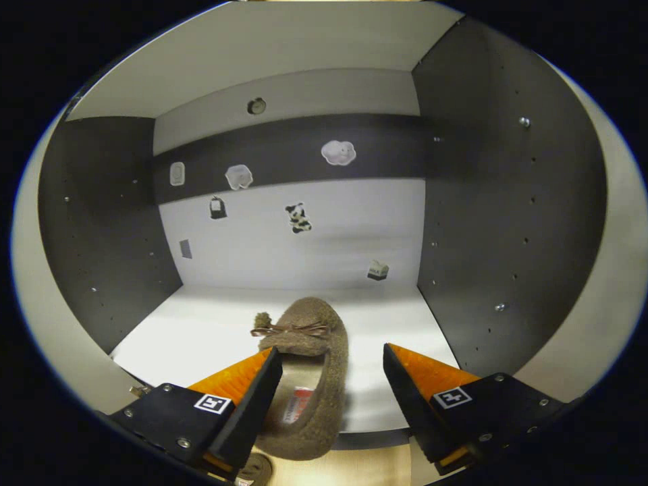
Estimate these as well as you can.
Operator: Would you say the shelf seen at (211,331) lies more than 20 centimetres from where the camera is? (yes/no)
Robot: Yes.
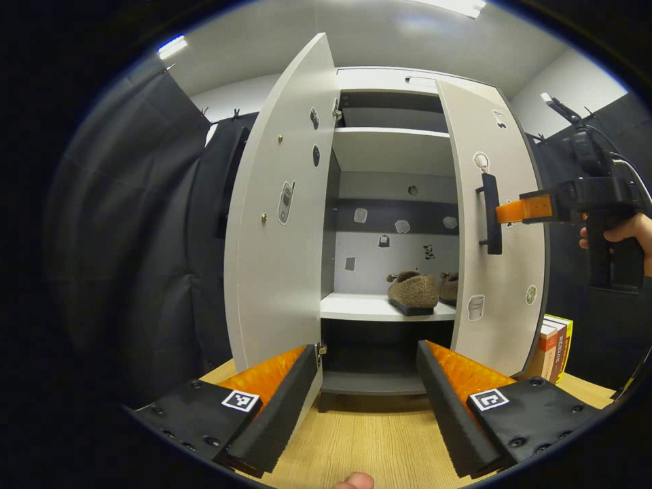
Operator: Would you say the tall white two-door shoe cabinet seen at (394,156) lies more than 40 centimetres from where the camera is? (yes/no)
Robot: Yes.
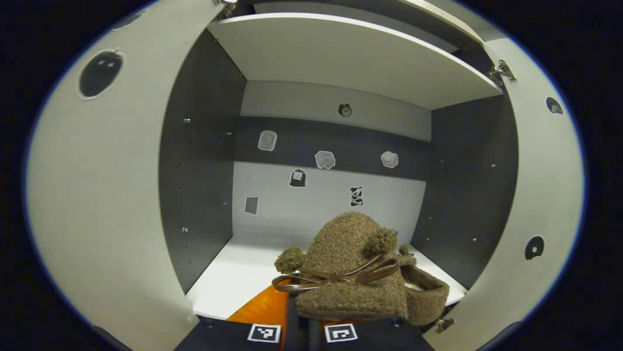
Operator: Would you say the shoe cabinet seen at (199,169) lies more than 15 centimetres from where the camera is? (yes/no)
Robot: Yes.
